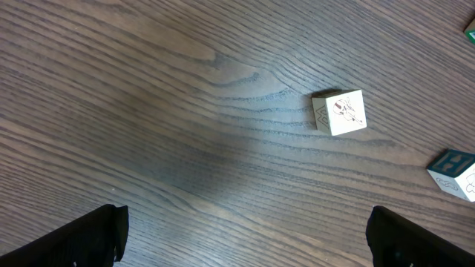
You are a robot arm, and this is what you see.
the cube at (338,106) physical width: 1.5in
the cube at (338,106) camera distance: 7.4in
